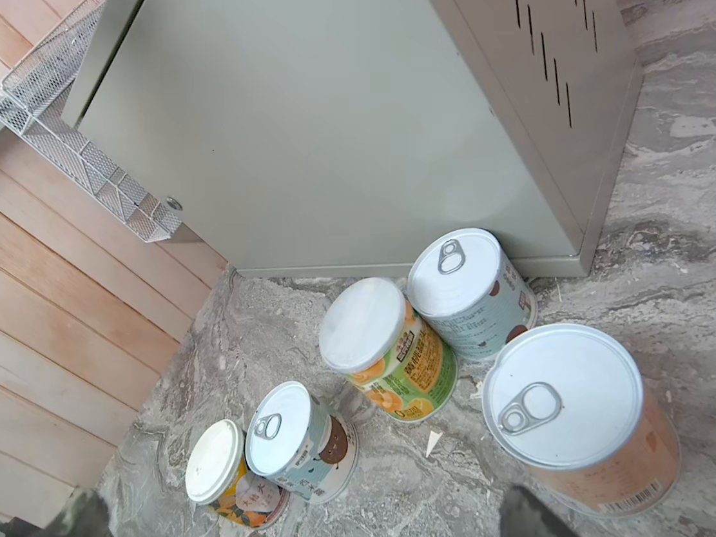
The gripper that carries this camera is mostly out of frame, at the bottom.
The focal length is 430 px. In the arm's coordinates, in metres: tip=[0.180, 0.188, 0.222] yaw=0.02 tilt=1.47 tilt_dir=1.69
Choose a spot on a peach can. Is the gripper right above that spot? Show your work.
Peach can: pixel (574, 409)
Going straight down, the gripper lands: below the picture
Offset right in the picture ≈ 0.047 m
Offset up in the picture ≈ 0.085 m
Picture right, in the arm's axes = (cos(yaw), sin(yaw)) = (cos(0.02), sin(0.02)) = (1.000, 0.020)
Picture up, in the arm's axes = (-sin(yaw), cos(yaw)) = (-0.020, 1.000)
Move = offset right · picture right + offset up · picture up = 0.047 · (1.000, 0.020) + 0.085 · (-0.020, 1.000) = (0.045, 0.086) m
Target = tip + move = (0.180, 0.188) + (0.045, 0.086) = (0.225, 0.274) m
Distance to move = √(0.045² + 0.086²) = 0.097 m
Lined up (within 0.02 m)? 0.097 ≥ 0.02, so no
